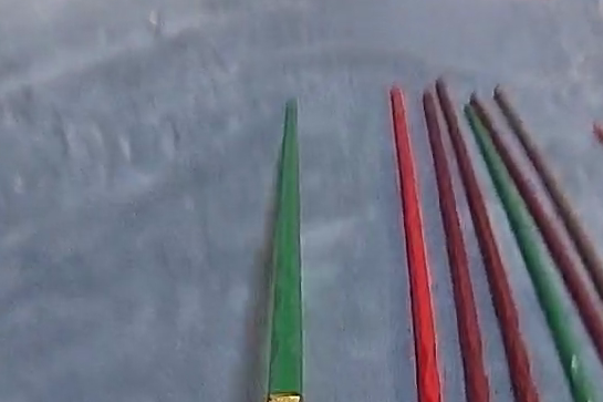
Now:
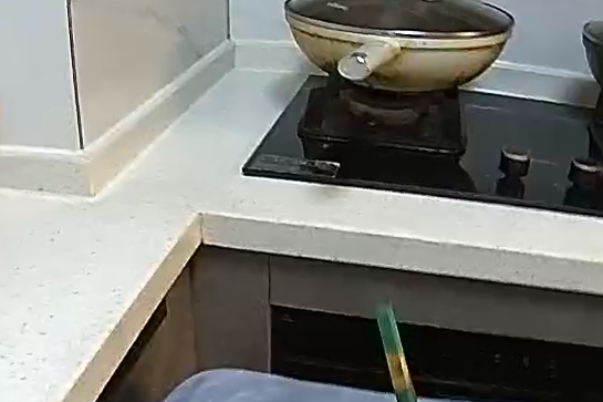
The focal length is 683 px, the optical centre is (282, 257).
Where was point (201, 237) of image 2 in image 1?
out of view
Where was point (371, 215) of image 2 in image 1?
out of view
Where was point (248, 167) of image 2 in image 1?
out of view
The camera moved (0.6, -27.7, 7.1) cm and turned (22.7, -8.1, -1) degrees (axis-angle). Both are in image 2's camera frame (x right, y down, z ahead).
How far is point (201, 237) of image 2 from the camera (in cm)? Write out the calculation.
In image 1: out of view, so can't triangulate
Depth by eye ≈ 76.5 cm
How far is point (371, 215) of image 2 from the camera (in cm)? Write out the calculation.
In image 1: out of view, so can't triangulate
Depth by eye ≈ 75.2 cm
